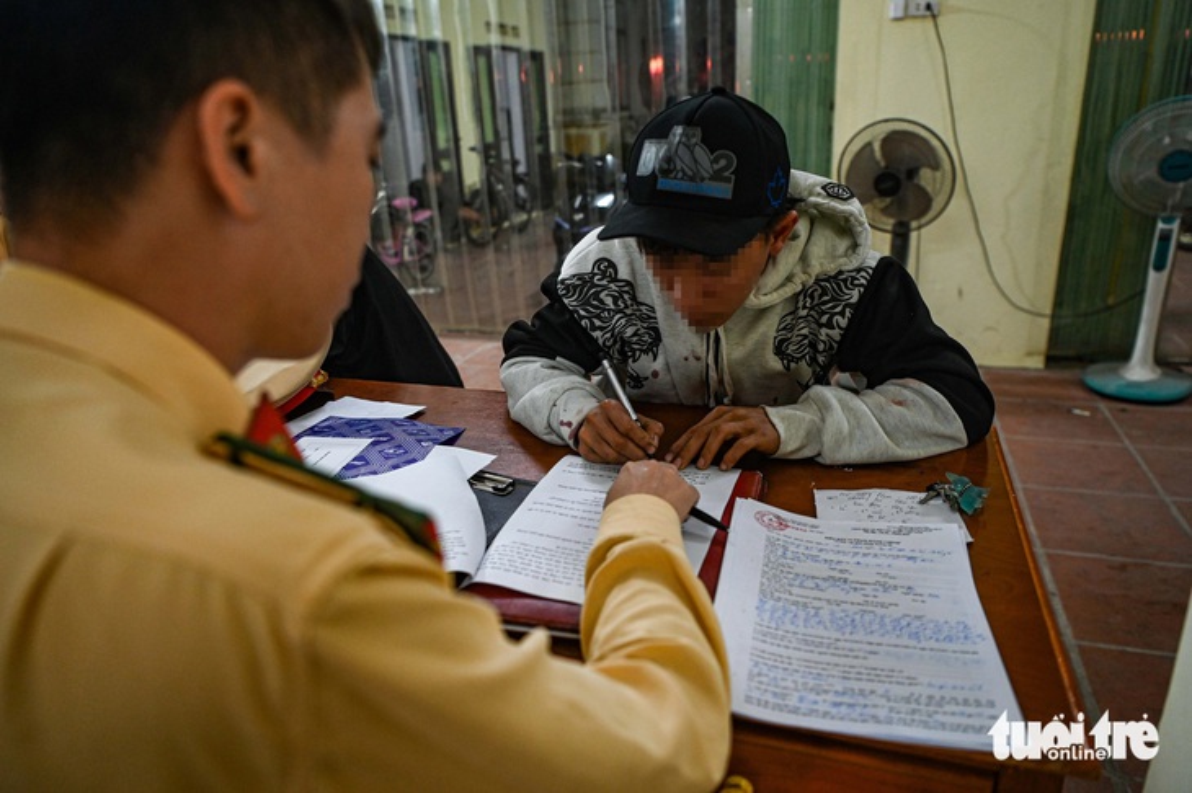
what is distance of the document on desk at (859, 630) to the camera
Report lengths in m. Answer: about 0.768 meters
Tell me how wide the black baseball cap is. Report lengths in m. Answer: about 0.154 meters
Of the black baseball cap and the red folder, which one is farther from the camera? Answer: the black baseball cap
